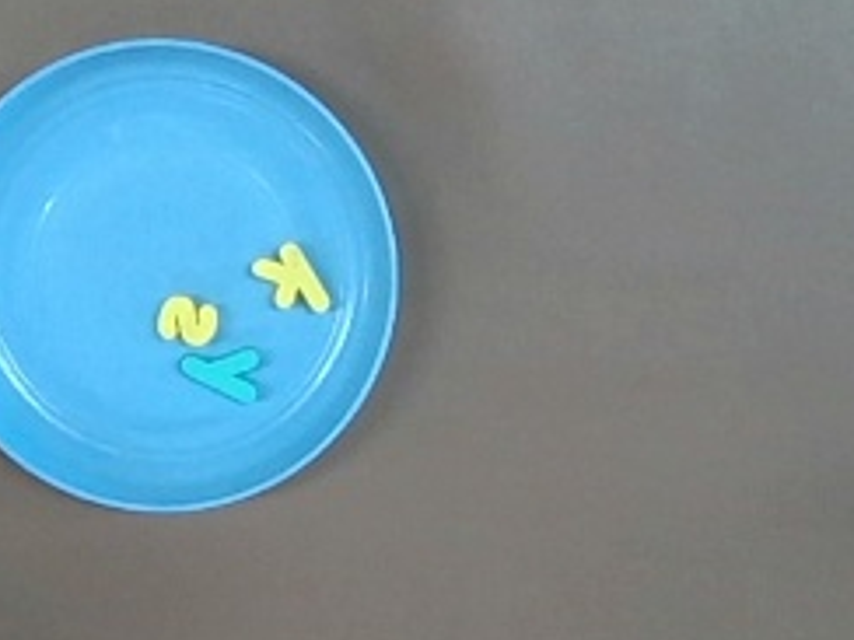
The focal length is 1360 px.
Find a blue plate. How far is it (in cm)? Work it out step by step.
Pixel: (40, 361)
Endpoints: (56, 487), (267, 64)
Size in pixels = √((267 - 56)² + (487 - 64)²) = 473 px
Actual size ≈ 19.9 cm
Depth = focal length × actual size / size in pixels = 1360 × 19.9 / 473 = 57.2 cm
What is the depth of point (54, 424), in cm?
58.6
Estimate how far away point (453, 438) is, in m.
0.593
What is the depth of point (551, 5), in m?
0.571
